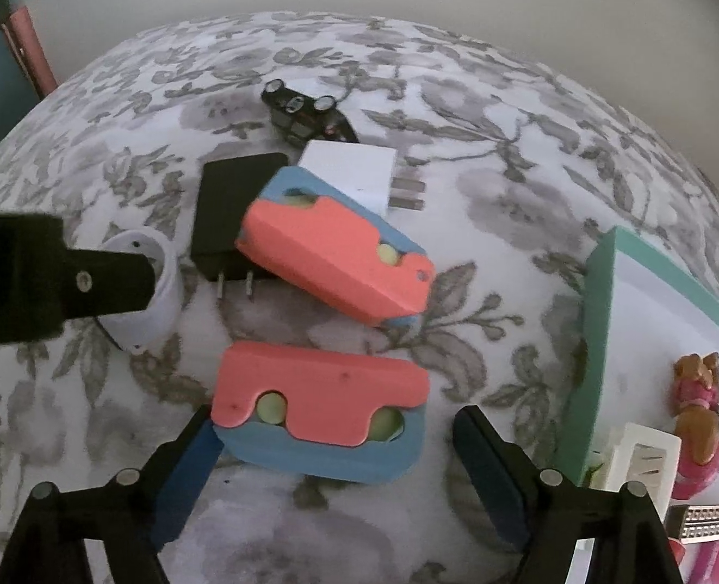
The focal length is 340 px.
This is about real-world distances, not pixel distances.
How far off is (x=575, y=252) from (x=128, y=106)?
393 mm

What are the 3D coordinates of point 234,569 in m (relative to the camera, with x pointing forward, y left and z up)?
(0.085, 0.044, -0.101)

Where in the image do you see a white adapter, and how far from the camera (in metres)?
[353, 178], 0.136 metres

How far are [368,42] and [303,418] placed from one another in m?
0.347

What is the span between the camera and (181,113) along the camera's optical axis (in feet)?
0.657

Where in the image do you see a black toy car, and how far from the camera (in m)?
(305, 110), 0.160 m

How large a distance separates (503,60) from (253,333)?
35.9 cm

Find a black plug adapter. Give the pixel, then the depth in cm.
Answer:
[234,216], 12.5 cm

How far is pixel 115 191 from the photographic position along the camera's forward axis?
0.174 meters

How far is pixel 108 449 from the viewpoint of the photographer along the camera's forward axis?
0.102 m

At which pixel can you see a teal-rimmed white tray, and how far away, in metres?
(603, 325), 0.104 metres

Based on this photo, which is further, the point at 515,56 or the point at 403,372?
the point at 515,56

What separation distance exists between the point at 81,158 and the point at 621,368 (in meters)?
0.400

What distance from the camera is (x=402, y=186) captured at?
0.497 ft

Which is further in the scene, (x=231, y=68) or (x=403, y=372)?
(x=231, y=68)

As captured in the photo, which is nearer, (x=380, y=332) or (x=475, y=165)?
(x=380, y=332)

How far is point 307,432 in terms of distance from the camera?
0.093m

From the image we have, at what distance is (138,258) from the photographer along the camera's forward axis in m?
0.091

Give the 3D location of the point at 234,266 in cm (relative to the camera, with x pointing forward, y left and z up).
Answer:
(12.9, 5.0, 1.1)

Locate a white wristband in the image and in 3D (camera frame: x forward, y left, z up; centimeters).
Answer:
(146, 327), at (11.7, 8.7, -1.3)

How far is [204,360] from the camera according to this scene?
0.406 feet

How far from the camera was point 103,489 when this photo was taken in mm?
54
